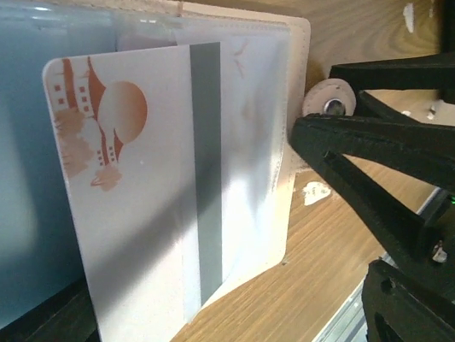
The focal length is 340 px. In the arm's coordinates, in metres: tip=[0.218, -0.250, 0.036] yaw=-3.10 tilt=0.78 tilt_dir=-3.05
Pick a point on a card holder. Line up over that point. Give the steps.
Card holder: pixel (299, 39)
Going straight down, the gripper lands at: (196, 250)
Gap right in the image ≈ 0.057 m
Gap up in the image ≈ 0.062 m
Image right, in the arm's axes = (cos(yaw), sin(yaw)) = (cos(-3.10), sin(-3.10)) = (-0.999, -0.042)
Image up, in the arm's axes = (-sin(yaw), cos(yaw)) = (0.042, -0.999)
Move = gap right * image right + gap up * image up = 0.057 * (-0.999, -0.042) + 0.062 * (0.042, -0.999) = (-0.054, -0.064) m
Target = tip + move = (0.218, -0.250) + (-0.054, -0.064) = (0.164, -0.314) m
Distance to move = sqrt((-0.054)^2 + (-0.064)^2) = 0.084 m
Lined up to begin with (within 0.02 m)? 0.084 >= 0.02, so no
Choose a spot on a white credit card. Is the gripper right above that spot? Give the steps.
White credit card: pixel (137, 202)
Going straight down, the gripper lands at: (196, 250)
Gap right in the image ≈ -0.019 m
Gap up in the image ≈ 0.028 m
Image right, in the arm's axes = (cos(yaw), sin(yaw)) = (cos(-3.10), sin(-3.10)) = (-0.999, -0.042)
Image up, in the arm's axes = (-sin(yaw), cos(yaw)) = (0.042, -0.999)
Move = gap right * image right + gap up * image up = -0.019 * (-0.999, -0.042) + 0.028 * (0.042, -0.999) = (0.020, -0.027) m
Target = tip + move = (0.218, -0.250) + (0.020, -0.027) = (0.238, -0.277) m
Distance to move = sqrt(0.020^2 + (-0.027)^2) = 0.034 m
Lined up (within 0.02 m)? 0.034 >= 0.02, so no
